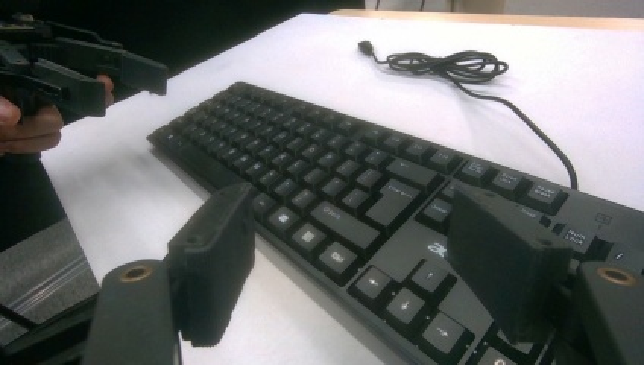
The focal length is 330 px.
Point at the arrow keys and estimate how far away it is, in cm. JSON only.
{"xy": [410, 304], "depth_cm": 14.9}
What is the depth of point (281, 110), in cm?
31.9
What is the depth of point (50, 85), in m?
0.202
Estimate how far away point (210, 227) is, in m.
0.074
